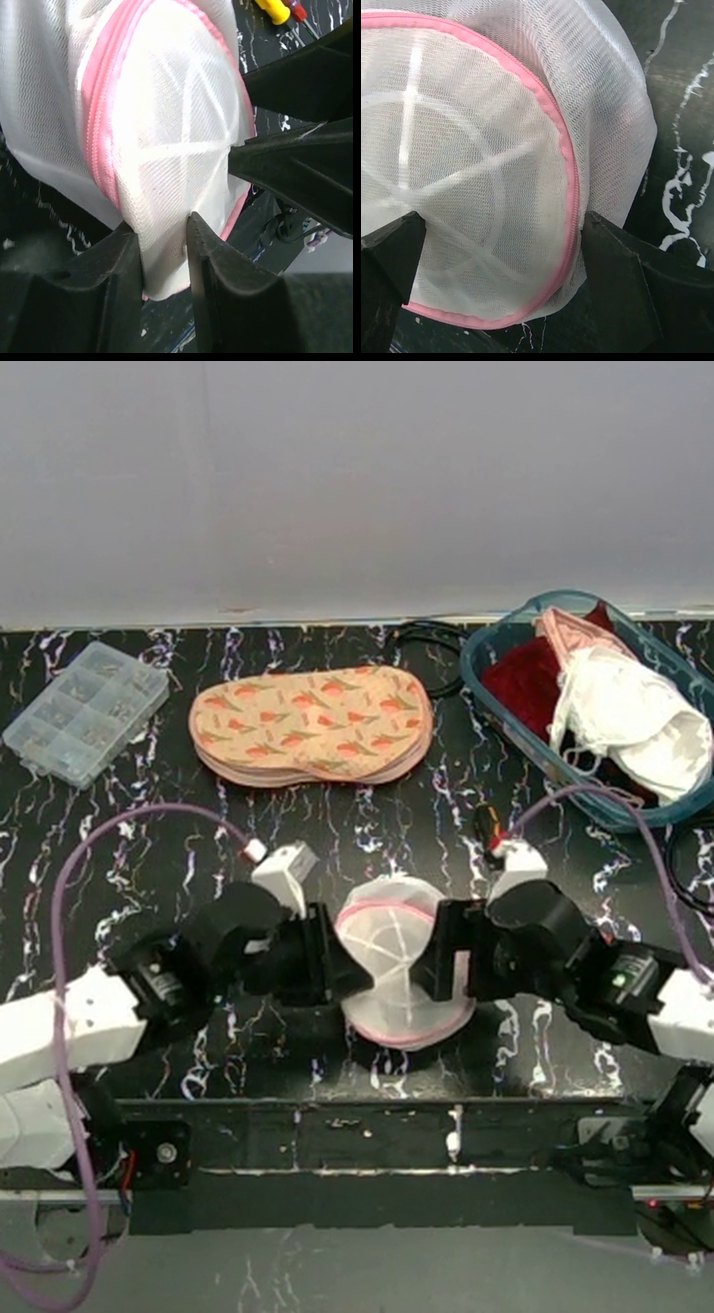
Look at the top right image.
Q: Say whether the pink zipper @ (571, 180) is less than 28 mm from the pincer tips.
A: no
